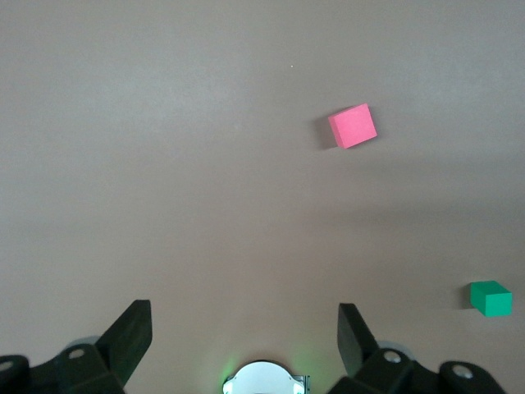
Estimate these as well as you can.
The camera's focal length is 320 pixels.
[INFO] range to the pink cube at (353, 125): 547 millimeters
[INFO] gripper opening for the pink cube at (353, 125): 67 millimeters
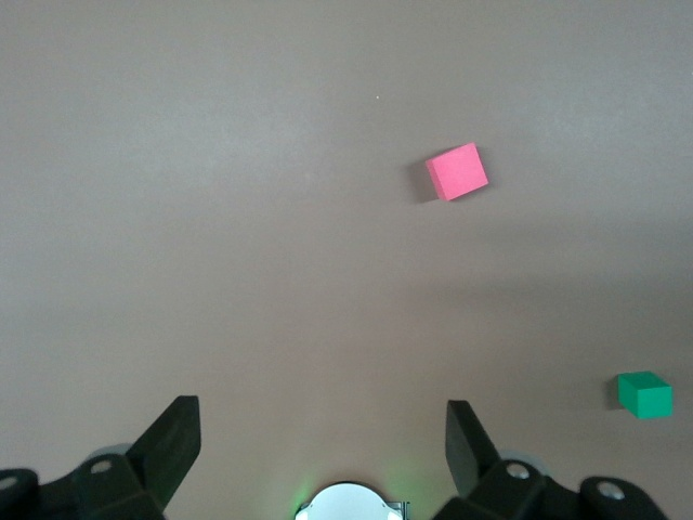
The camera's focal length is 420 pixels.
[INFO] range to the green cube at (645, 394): 622 millimeters
